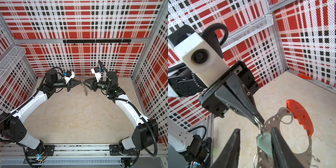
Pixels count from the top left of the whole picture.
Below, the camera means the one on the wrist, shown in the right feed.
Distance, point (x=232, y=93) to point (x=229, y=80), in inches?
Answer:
0.8 inches.
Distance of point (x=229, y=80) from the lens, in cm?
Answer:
15.3 centimetres.
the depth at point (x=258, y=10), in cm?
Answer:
63.4 centimetres.
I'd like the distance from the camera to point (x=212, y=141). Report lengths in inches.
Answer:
22.9 inches.
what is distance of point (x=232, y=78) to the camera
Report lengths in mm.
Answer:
154 millimetres.
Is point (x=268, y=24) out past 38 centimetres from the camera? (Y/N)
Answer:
Y.
